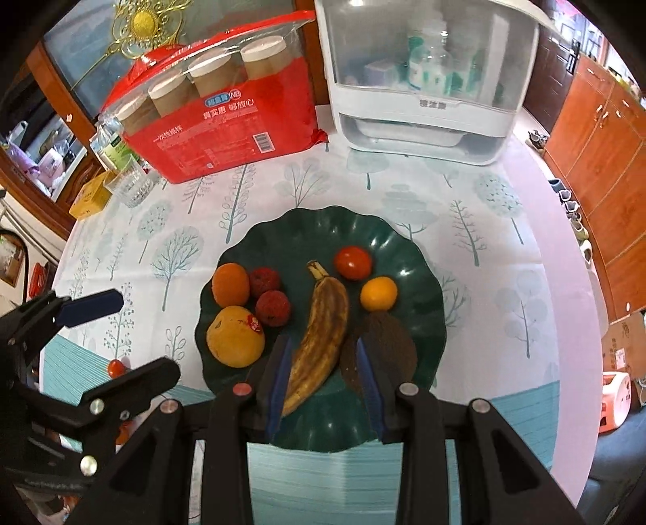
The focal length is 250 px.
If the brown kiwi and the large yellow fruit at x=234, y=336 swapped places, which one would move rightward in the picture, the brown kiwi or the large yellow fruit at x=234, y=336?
The large yellow fruit.
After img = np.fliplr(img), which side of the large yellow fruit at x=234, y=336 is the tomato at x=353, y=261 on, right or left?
Left.
